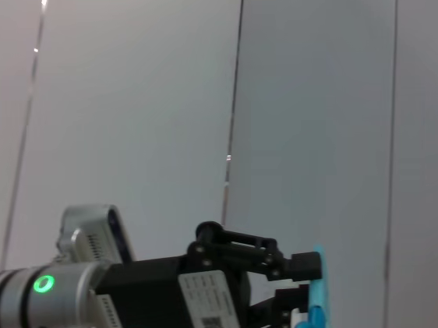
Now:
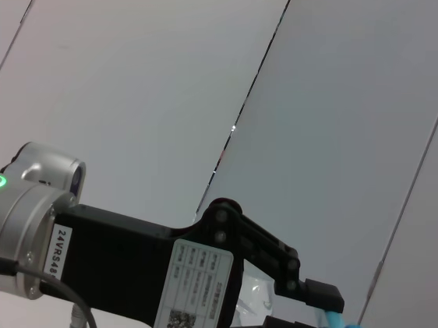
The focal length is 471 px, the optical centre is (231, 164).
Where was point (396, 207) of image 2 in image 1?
[382, 195]
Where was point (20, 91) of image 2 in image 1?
[38, 205]
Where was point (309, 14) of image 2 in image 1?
[257, 52]
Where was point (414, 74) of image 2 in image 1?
[358, 79]
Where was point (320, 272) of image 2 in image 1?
[341, 271]
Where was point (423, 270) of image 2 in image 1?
[422, 241]
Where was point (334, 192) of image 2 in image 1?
[329, 198]
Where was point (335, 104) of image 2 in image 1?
[304, 123]
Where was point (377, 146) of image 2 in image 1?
[350, 148]
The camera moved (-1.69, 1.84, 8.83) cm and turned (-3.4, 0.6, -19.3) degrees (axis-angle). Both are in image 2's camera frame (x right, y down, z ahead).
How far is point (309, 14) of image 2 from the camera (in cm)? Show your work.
In image 1: (257, 52)
Lens distortion: small
Without the rotation = (257, 52) rotated by (3.4, -0.6, 19.3) degrees = (293, 37)
Shift in y = 37 - 14 = 23 px
Pixels from centre = 37 - 164 = -127 px
Depth = (focal length * move down - pixels from centre * move ahead) / shift = (471 * 1.84 - (-127) * 8.83) / 23 = (866.64 - (-1121.41)) / 23 = 1988.05 / 23 = 86.4 cm
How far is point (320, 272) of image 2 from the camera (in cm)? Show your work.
In image 1: (341, 271)
Lens distortion: small
Without the rotation = (341, 271) rotated by (3.4, -0.6, 19.3) degrees = (298, 271)
Shift in x = 298 - 320 = -22 px
Pixels from centre = 298 - 231 = 67 px
Depth = (focal length * move right - pixels from centre * move ahead) / shift = (471 * (-1.69) - 67 * 8.83) / (-22) = (-795.99 - 591.61) / (-22) = -1387.6 / (-22) = 63.1 cm
